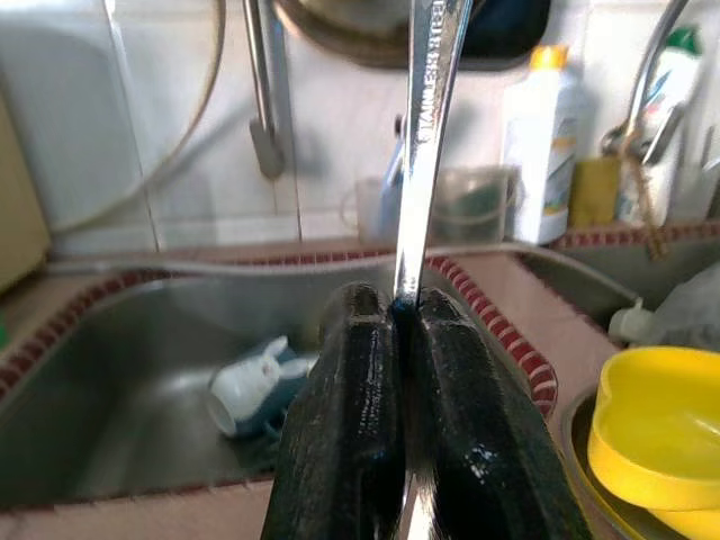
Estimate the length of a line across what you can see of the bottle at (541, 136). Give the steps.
Physical size ≈ 22.3 cm
Opposite edges: (539, 243), (544, 46)
Size in pixels = √((544 − 539)² + (243 − 46)²) = 197 px
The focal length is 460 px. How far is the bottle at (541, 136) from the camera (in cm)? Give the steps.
Distance from the camera = focal length × physical size / size in pixels = 460 × 22.3 / 197 = 52.1 cm
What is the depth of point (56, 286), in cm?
48.7
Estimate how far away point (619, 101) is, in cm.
60.4
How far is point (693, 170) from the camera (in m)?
0.59
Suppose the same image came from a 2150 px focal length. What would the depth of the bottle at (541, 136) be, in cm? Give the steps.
Distance from the camera = focal length × physical size / size in pixels = 2150 × 22.3 / 197 = 243.4 cm
